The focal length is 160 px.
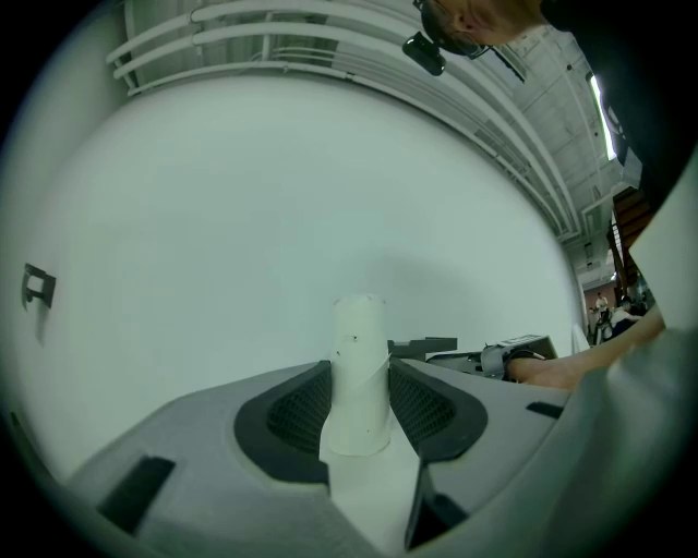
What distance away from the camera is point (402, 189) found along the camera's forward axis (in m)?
0.454

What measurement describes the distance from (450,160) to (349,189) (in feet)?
2.329

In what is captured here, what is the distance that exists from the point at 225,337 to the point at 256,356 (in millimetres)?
63

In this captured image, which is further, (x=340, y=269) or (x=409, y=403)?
(x=340, y=269)

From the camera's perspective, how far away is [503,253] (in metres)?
0.572

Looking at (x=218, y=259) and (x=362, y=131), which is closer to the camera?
(x=218, y=259)

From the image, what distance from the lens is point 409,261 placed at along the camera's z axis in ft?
1.237

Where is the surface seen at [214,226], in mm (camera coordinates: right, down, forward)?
(-278, -104, 265)

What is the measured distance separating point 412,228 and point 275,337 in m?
0.404

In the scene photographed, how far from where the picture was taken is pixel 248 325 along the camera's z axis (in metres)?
0.242

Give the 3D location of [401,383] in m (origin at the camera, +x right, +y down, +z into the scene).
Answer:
(0.032, 0.069, 0.094)

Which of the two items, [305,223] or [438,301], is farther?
[438,301]

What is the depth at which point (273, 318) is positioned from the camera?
0.845ft

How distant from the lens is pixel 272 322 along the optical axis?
25.6 centimetres

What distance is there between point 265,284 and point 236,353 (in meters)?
0.127

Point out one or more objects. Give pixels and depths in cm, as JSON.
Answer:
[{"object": "empty cardboard tube", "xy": [357, 338], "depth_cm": 10.8}]

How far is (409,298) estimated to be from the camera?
348 millimetres

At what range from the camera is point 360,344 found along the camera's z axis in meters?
0.107
